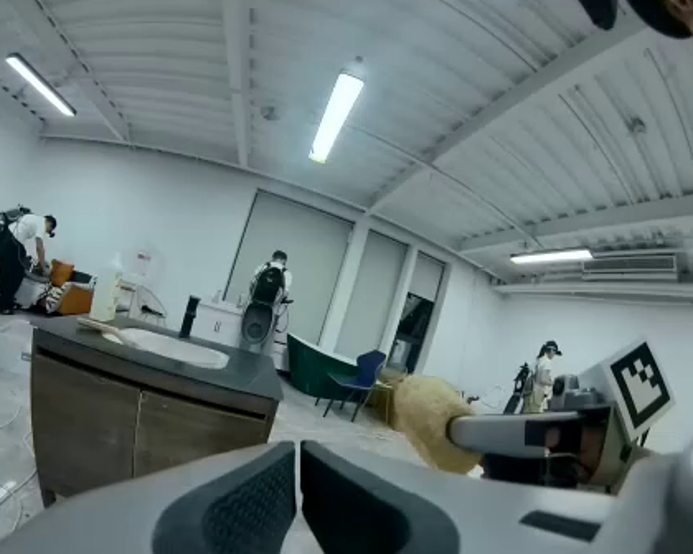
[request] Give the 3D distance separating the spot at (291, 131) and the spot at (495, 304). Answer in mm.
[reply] approx. 4669 millimeters
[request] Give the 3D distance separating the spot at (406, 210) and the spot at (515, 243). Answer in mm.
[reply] approx. 1612 millimeters
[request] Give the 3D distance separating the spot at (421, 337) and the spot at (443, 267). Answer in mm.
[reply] approx. 1334 millimeters
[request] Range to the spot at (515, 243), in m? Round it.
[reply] approx. 3.33 meters
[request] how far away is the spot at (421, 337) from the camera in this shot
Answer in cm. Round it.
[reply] approx. 441 centimeters
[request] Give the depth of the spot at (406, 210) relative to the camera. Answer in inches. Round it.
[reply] approx. 152 inches
